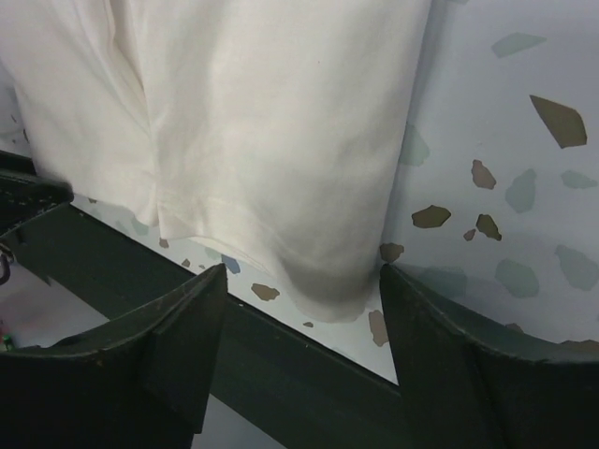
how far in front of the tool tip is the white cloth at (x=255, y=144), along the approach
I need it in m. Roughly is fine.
0.04

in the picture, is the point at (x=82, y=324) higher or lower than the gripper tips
lower

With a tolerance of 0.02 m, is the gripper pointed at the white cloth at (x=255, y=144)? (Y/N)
N

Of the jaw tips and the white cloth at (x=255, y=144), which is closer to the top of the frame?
the white cloth at (x=255, y=144)

